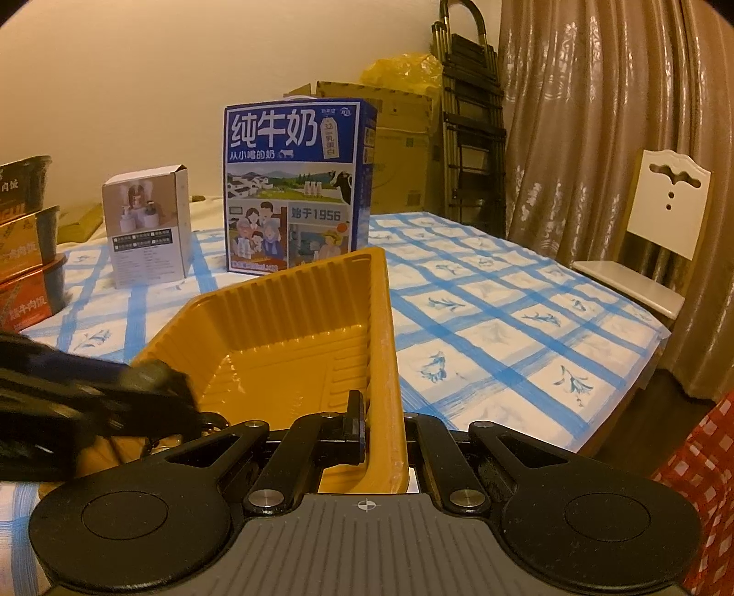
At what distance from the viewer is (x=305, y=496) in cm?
5.7

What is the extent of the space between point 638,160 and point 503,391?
139.2 cm

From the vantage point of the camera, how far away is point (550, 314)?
1.581 ft

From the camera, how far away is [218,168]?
1.18 m

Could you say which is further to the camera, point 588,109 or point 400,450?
point 588,109

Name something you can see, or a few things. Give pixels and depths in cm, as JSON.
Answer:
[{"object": "orange tray", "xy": [388, 367], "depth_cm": 13.7}]

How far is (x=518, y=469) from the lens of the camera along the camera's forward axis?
6.2cm

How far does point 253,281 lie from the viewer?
1.075 ft

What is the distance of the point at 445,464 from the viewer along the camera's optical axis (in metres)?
0.07

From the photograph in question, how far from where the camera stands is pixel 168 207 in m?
0.46

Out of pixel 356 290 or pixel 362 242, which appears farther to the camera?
pixel 362 242

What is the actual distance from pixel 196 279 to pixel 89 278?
272 millimetres

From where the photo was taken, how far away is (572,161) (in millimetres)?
1315

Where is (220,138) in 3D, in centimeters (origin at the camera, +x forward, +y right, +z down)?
(112.5, -56.9, -70.2)

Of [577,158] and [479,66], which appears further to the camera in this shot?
[479,66]

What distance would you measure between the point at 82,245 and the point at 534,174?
1.93 m

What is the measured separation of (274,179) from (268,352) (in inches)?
11.06

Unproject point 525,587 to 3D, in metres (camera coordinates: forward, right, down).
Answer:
(0.033, 0.022, 0.037)
